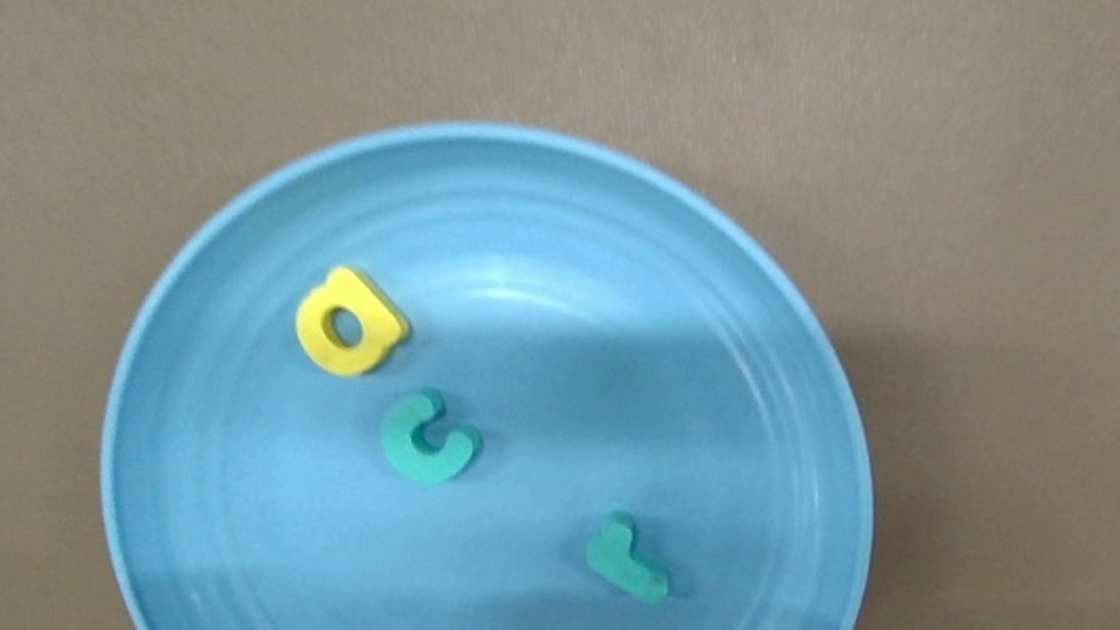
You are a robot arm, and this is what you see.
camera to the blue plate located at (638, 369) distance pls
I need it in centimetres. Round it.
22
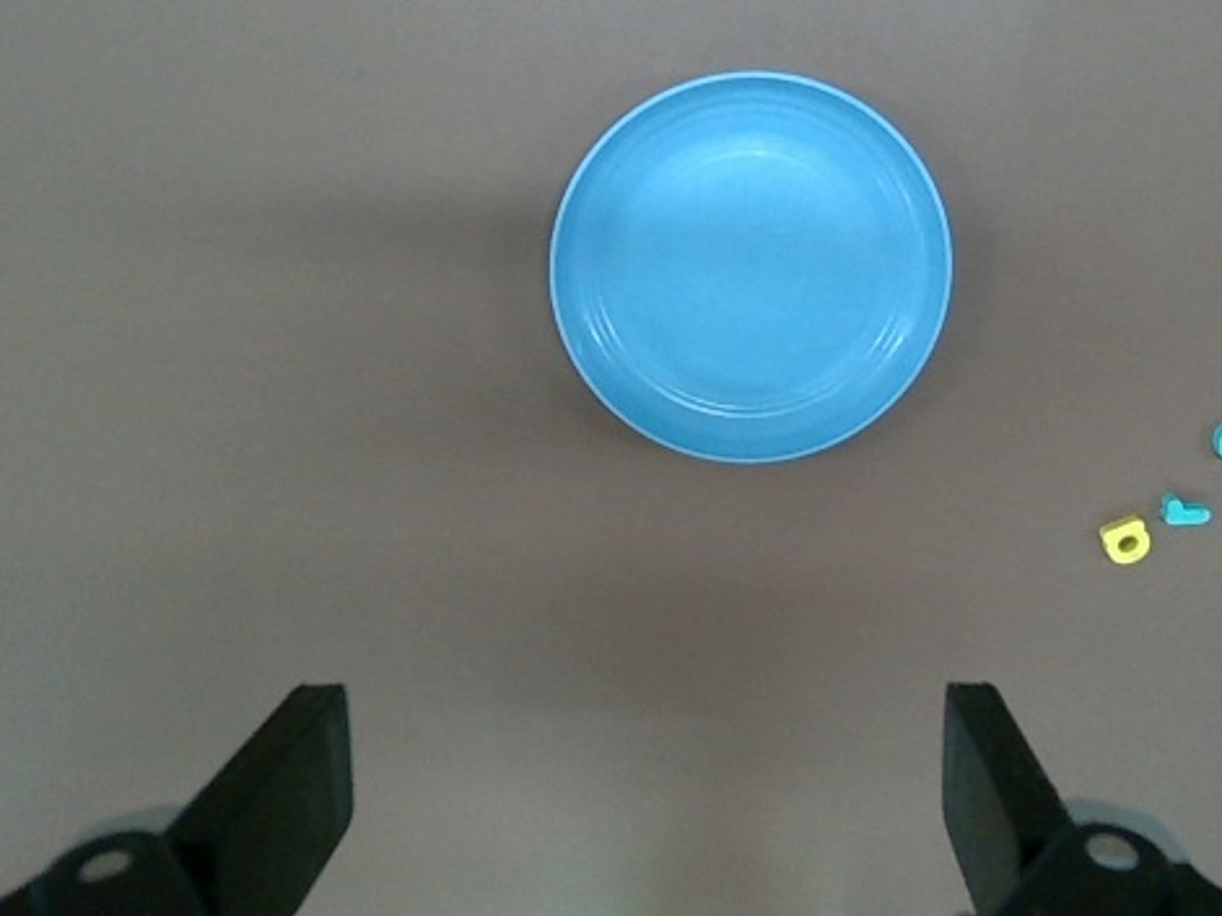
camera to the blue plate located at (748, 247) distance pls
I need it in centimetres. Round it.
51
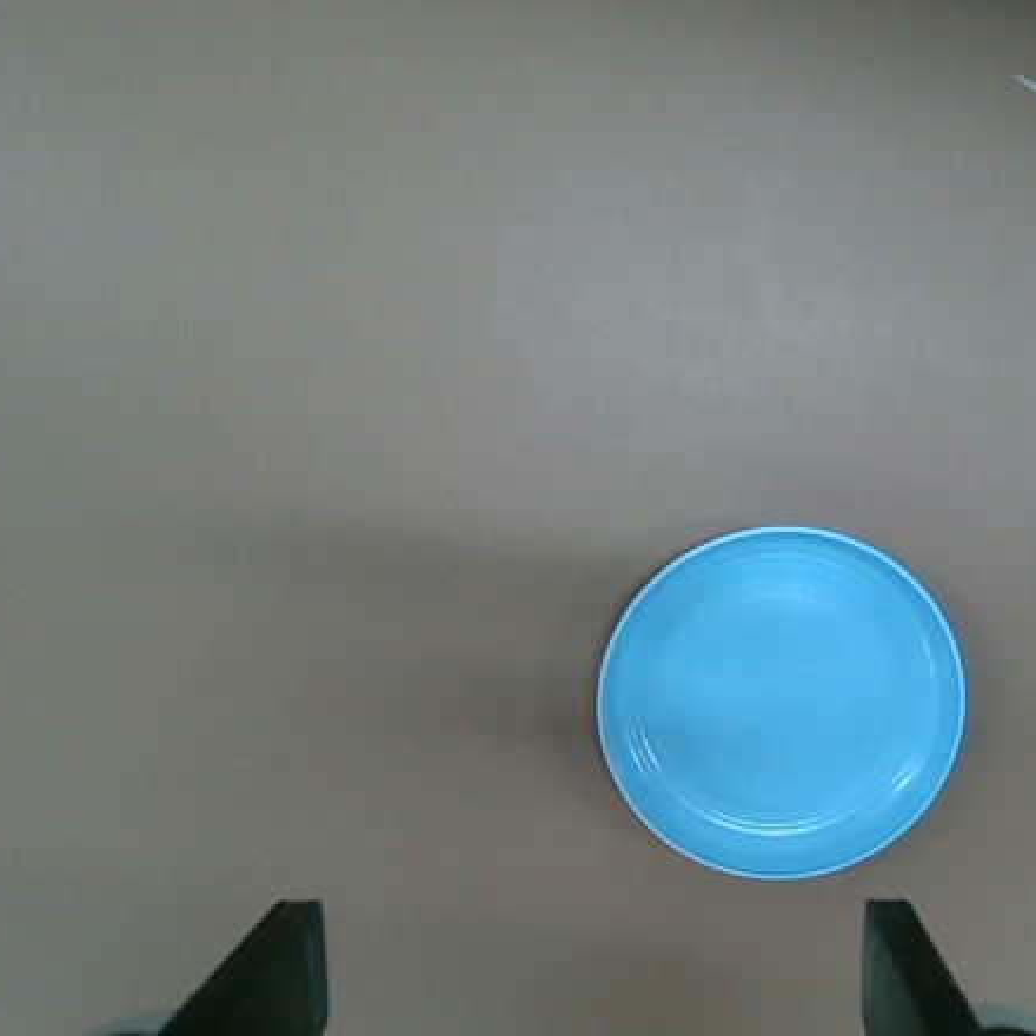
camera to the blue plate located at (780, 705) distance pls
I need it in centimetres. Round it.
51
